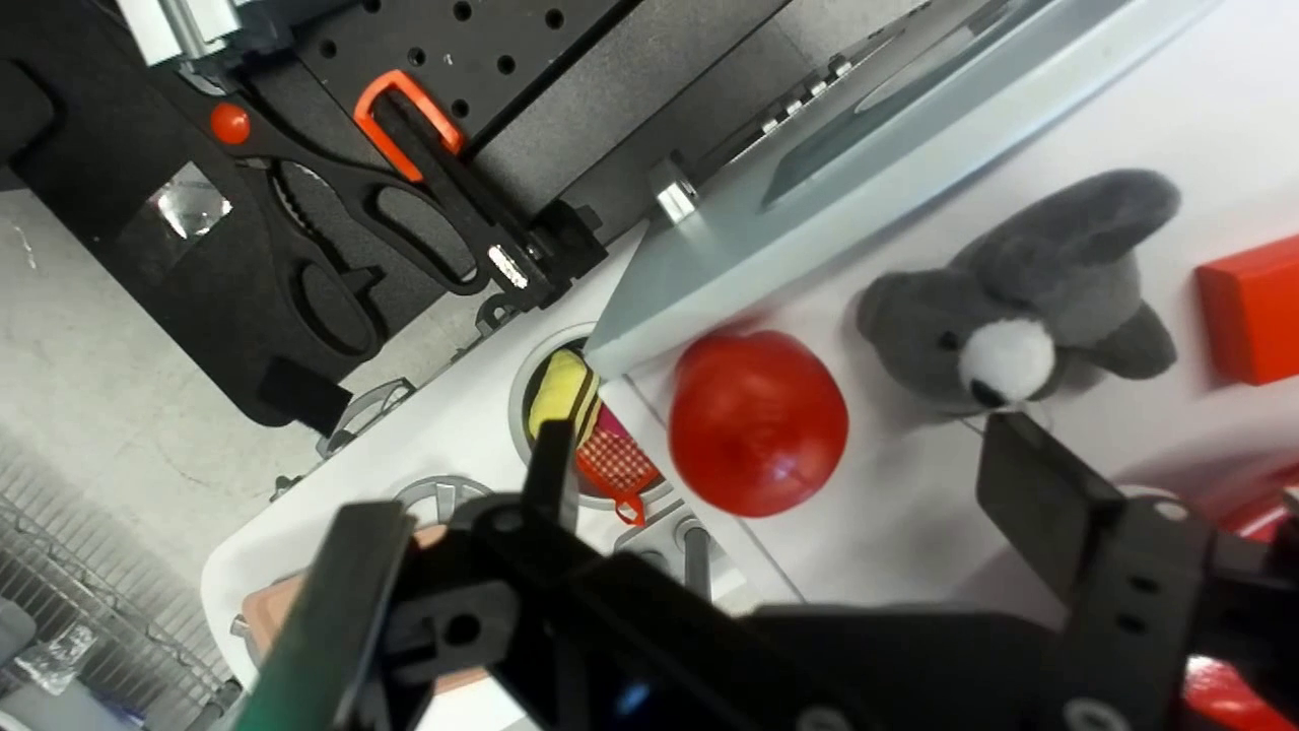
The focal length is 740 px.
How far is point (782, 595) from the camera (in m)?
0.211
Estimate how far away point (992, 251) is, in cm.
15.9
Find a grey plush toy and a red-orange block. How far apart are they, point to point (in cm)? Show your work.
Grey plush toy: pixel (976, 326), depth ~ 15.4 cm
Red-orange block: pixel (1246, 280), depth ~ 16.8 cm
Difference in the image plane ~ 6.8 cm
Depth difference = 16.8 - 15.4 = 1.4 cm
Straight-line distance = sqrt(difference in the image plane**2 + depth difference**2) = sqrt(6.8**2 + 1.4**2) = 6.9 cm
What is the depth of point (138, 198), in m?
0.329
